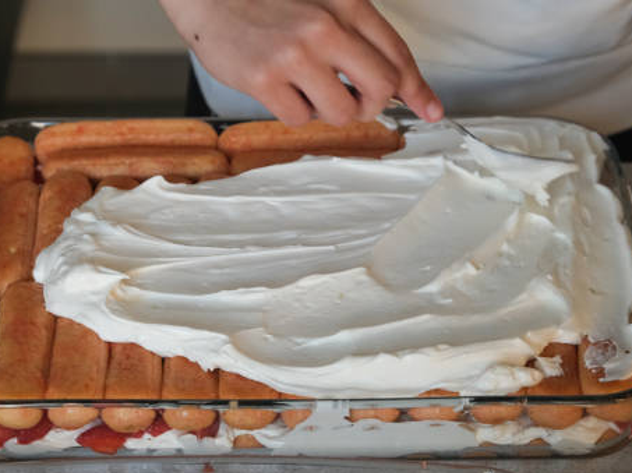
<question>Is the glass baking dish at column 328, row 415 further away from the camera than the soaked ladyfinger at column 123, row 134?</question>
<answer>No</answer>
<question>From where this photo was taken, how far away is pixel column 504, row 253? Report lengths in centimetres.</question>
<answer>71.0</answer>
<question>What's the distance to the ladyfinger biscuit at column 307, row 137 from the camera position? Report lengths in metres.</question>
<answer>0.793</answer>
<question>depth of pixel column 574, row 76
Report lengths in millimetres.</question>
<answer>830</answer>
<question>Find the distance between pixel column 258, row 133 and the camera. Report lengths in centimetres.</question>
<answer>79.3</answer>
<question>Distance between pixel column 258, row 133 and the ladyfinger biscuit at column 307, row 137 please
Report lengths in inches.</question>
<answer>1.0</answer>
